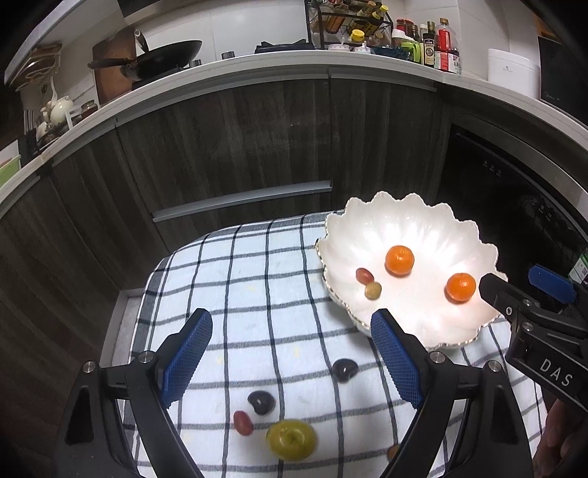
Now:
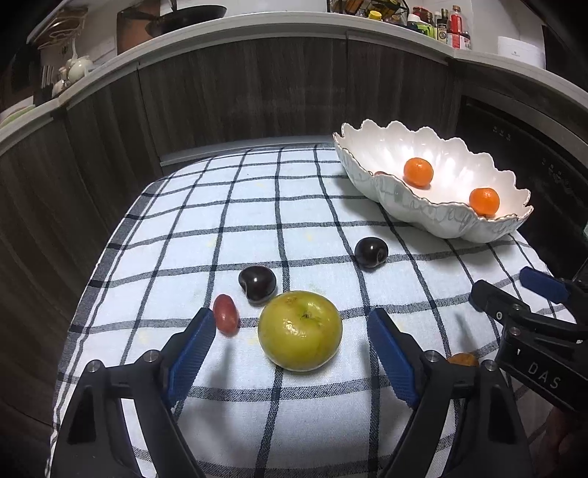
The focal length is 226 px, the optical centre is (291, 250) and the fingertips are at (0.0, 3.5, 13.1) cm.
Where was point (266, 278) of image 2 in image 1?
[267, 401]
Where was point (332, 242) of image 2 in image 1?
[315, 357]
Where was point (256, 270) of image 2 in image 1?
[259, 395]
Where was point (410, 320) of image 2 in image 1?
[370, 418]
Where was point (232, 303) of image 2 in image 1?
[246, 416]
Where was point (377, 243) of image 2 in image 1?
[349, 365]
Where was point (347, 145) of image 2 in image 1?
[330, 241]
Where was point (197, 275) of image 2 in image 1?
[215, 391]
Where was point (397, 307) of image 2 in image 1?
[361, 410]
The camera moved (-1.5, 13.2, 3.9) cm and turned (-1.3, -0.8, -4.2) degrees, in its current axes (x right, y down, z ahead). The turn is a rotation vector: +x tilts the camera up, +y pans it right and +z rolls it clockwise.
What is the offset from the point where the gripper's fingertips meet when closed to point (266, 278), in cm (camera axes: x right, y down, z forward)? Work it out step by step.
Same point in image 1: (267, 401)
Lens distortion: too large to triangulate
Depth by eye ~ 16.2 cm
Right of the camera = (x - centre x) * depth / focal length = (266 - 291) * 16.2 / 226 = -1.8 cm
Down from the camera = (y - centre y) * depth / focal length = (278 - 250) * 16.2 / 226 = 2.0 cm
From the fingertips = (right, down, depth) - fingertips = (-1.8, 2.0, 16.2) - (0.0, 3.5, 13.1) = (-1.8, -1.5, 3.1) cm
Between the fingers? no
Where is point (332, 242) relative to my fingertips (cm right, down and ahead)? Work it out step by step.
Same point in image 1: (315, 357)
Lens distortion: too large to triangulate
Depth by eye ~ 21.2 cm
Right of the camera = (x - centre x) * depth / focal length = (332 - 291) * 21.2 / 226 = 3.8 cm
Down from the camera = (y - centre y) * depth / focal length = (242 - 250) * 21.2 / 226 = -0.8 cm
From the fingertips = (right, down, depth) - fingertips = (3.8, -0.8, 21.2) - (0.0, 3.5, 13.1) = (3.8, -4.3, 8.1) cm
Between the fingers? no
